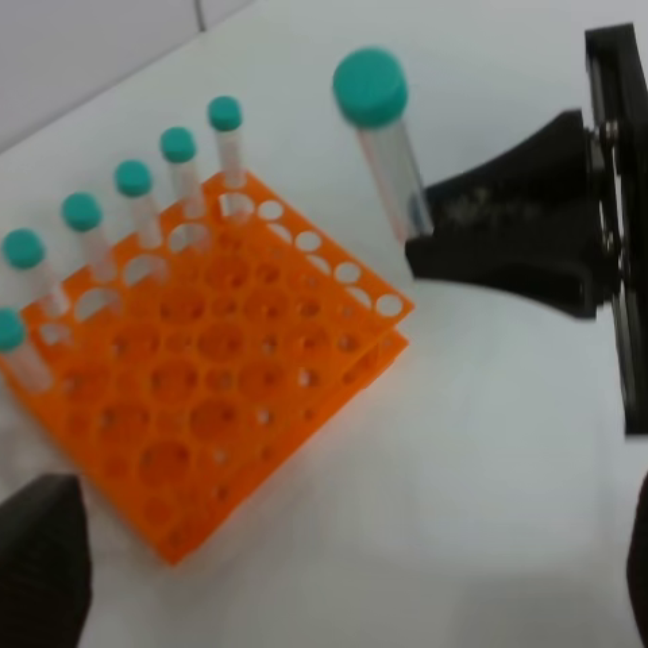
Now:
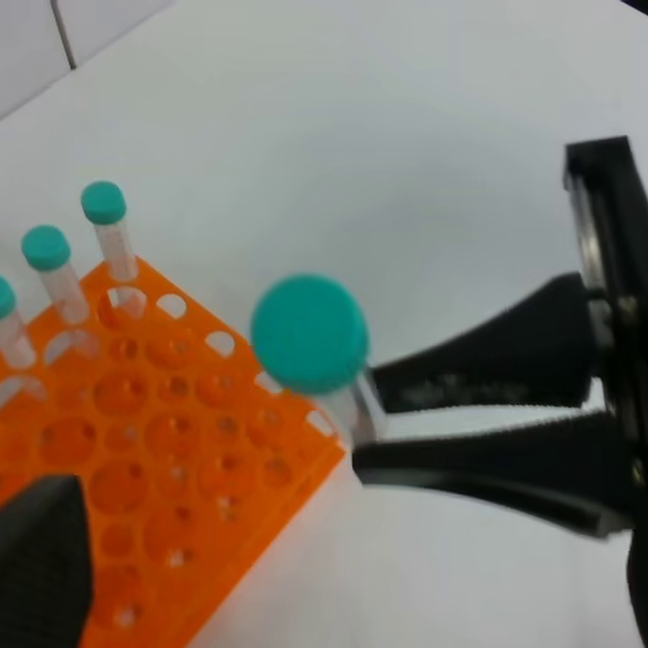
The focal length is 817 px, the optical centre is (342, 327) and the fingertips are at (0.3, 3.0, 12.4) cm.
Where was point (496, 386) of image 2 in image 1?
[517, 203]
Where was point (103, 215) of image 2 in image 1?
[223, 122]
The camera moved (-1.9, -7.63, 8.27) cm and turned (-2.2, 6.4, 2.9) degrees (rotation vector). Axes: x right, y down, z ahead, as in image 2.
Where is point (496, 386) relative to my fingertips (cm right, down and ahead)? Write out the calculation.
In image 1: (517, 203)
Lens distortion: small
Corrected for the turn = (517, 203) rotated by (2.2, -6.4, -2.9) degrees = (417, 167)
Disparity in y = 167 - 386 = -219 px
Pixels from centre = 167 - 327 = -160 px
Depth = (focal length * move down - pixels from centre * move ahead) / disparity = (817 * (-7.63) - (-160) * 8.27) / (-219) = (-6233.71 - (-1323.2)) / (-219) = -4910.51 / (-219) = 22.4 cm
Right of the camera = (x - centre x) * depth / focal length = (496 - 342) * 22.4 / 817 = 4.2 cm
Down from the camera = (y - centre y) * depth / focal length = (386 - 327) * 22.4 / 817 = 1.6 cm
Offset = (right, down, depth) - fingertips = (4.2, 1.6, 22.4) - (0.3, 3.0, 12.4) = (3.9, -1.4, 10.0) cm
Between the fingers? no
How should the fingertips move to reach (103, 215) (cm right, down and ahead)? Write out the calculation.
In image 1: (223, 122)
Lens distortion: small
Corrected for the turn = (223, 122) rotated by (2.2, -6.4, -2.9) degrees = (115, 92)
Disparity in y = 92 - 215 = -123 px
Pixels from centre = 92 - 327 = -235 px
Depth = (focal length * move down - pixels from centre * move ahead) / disparity = (817 * (-7.63) - (-235) * 8.27) / (-123) = (-6233.71 - (-1943.45)) / (-123) = -4290.26 / (-123) = 34.9 cm
Right of the camera = (x - centre x) * depth / focal length = (103 - 342) * 34.9 / 817 = -10.2 cm
Down from the camera = (y - centre y) * depth / focal length = (215 - 327) * 34.9 / 817 = -4.8 cm
Offset = (right, down, depth) - fingertips = (-10.2, -4.8, 34.9) - (0.3, 3.0, 12.4) = (-10.5, -7.8, 22.5) cm
Between the fingers? no
